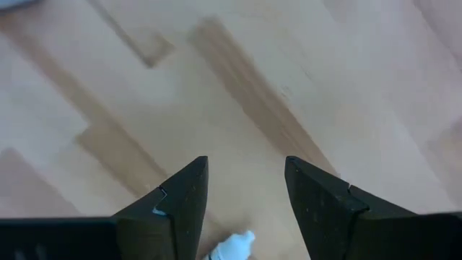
### Which ways, and how much each, should the gripper shift so its fingertips land on the white bottle cap located at <231, 248>?
left by 10 millimeters / down by 53 millimeters / forward by 4 millimeters

